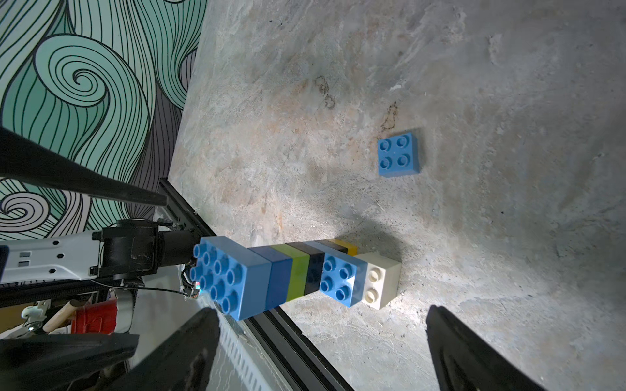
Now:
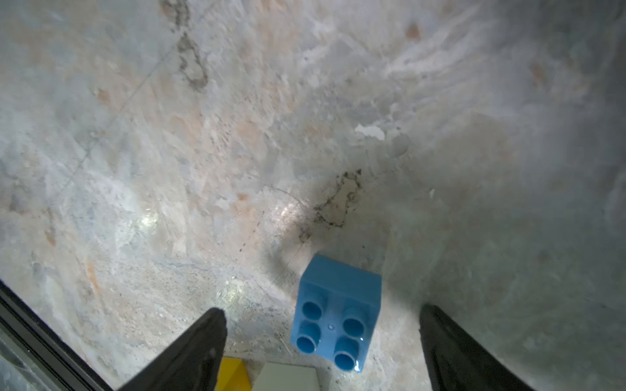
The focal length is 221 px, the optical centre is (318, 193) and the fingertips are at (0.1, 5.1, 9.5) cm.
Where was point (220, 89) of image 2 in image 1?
[340, 104]
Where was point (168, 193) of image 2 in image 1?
[319, 155]
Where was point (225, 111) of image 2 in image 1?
[342, 110]
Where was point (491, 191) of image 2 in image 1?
[447, 80]
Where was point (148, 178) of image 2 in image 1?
[312, 153]
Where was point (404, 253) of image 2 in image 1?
[423, 123]
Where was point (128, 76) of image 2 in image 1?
[306, 118]
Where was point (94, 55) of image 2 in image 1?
[295, 118]
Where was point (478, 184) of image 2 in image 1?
[441, 81]
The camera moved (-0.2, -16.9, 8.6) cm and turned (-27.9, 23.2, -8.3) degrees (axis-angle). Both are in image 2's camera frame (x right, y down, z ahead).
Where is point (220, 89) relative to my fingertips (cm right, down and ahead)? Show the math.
Same point in image 1: (340, 104)
Lens distortion: small, but non-square pixels can throw off triangulation
Depth by eye: about 9.3 cm
Right of the camera: about -4.1 cm
Down from the camera: about -4.1 cm
Offset = (right, down, depth) - fingertips = (-4.1, -4.1, 9.3) - (0.1, 5.1, 9.5) = (-4.2, -9.2, -0.2) cm
Between the fingers? no
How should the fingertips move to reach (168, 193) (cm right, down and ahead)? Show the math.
Same point in image 1: (319, 155)
Lens distortion: small
Without the rotation = (319, 155) rotated by (27.9, -23.2, 8.3) degrees = (228, 3)
Parallax in y = 3 - 193 = -190 px
Pixels from centre = 3 - 193 = -190 px
Depth = (focal length * move down - pixels from centre * move ahead) / parallax = (221 * (-16.9) - (-190) * 8.6) / (-190) = (-3734.9 - (-1634)) / (-190) = -2100.9 / (-190) = 11.1 cm
Right of the camera = (x - centre x) * depth / focal length = (168 - 318) * 11.1 / 221 = -7.5 cm
Down from the camera = (y - centre y) * depth / focal length = (193 - 193) * 11.1 / 221 = 0.0 cm
Offset = (right, down, depth) - fingertips = (-7.5, 0.0, 11.1) - (0.1, 5.1, 9.5) = (-7.6, -5.1, 1.6) cm
Between the fingers? no
